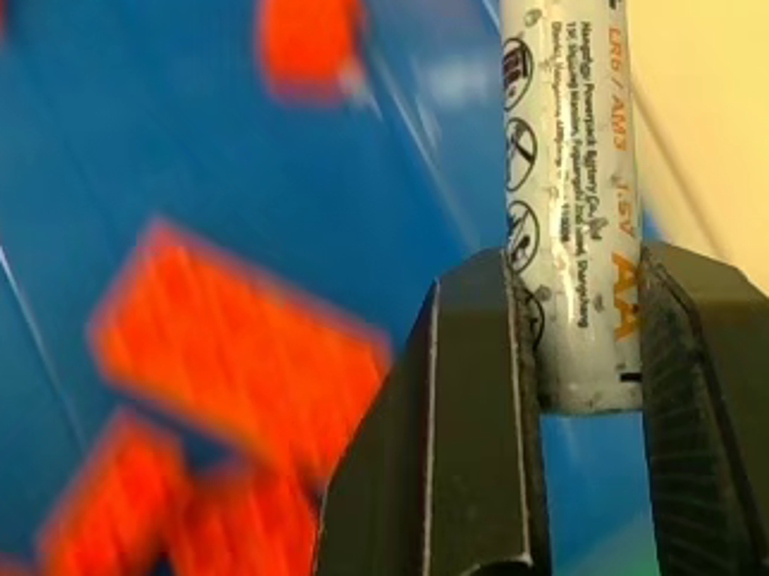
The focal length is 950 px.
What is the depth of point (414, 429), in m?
0.069
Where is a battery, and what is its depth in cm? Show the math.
Pixel: (571, 170)
Edges: (507, 183), (636, 179)
Size in the image = √((636 − 507)² + (183 − 179)²) = 129 px
Actual size ≈ 1.3 cm
Distance = focal length × actual size / size in the image = 950 × 1.3 / 129 = 9.6 cm
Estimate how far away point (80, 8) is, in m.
0.234
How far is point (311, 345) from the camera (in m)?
0.212
